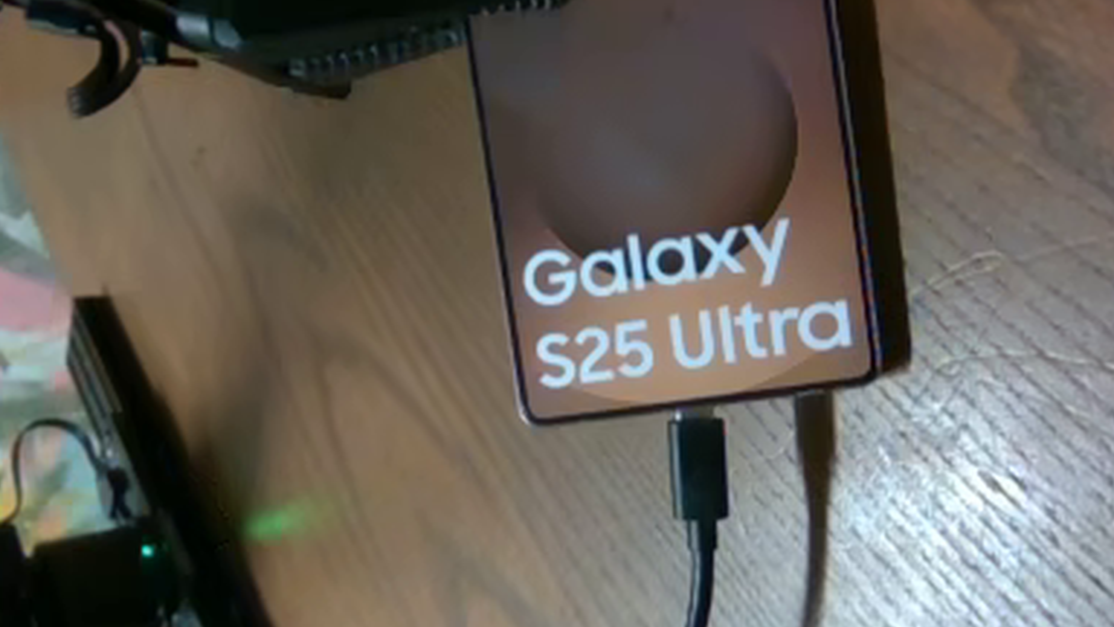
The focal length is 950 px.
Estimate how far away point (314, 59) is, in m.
0.214
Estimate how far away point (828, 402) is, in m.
0.206
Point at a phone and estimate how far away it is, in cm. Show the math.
Location: (683, 100)
Edge pixels: (489, 173), (884, 124)
Span in the image = √((884 - 489)² + (173 - 124)²) = 398 px
Physical span ≈ 8.6 cm
Depth = focal length × physical span / span in the image = 950 × 8.6 / 398 = 20.5 cm
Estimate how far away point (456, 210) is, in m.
0.303
